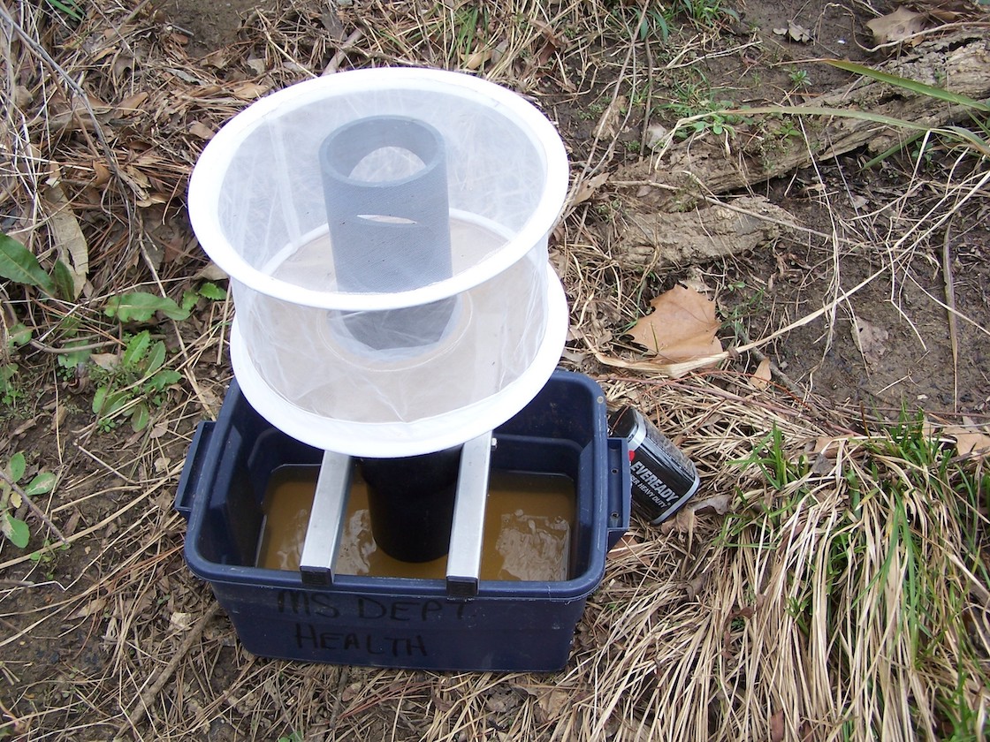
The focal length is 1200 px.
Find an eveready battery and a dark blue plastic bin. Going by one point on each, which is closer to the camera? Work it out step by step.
Eveready battery: at (653, 466), depth ≈ 107.7 cm
Dark blue plastic bin: at (405, 601), depth ≈ 92.0 cm
Depths: 92.0 < 107.7
Answer: dark blue plastic bin
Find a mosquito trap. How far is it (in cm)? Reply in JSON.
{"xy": [399, 385], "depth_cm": 83.7}
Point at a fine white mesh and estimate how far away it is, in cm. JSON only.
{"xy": [386, 250], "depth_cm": 80.2}
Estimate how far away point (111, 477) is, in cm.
115.0
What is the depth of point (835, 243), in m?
1.328
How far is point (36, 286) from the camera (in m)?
1.226
